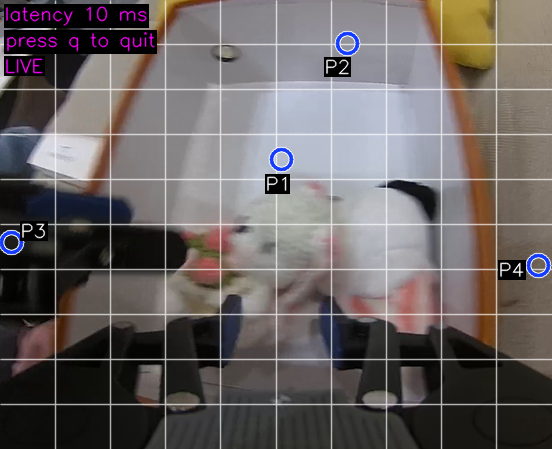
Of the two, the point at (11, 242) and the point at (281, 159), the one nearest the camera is the point at (11, 242).
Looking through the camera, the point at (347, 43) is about 0.237 m away.
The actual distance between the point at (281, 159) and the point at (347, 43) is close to 0.112 m.
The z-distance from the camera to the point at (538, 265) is 0.140 m.
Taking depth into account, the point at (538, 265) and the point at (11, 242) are 0.225 m apart.
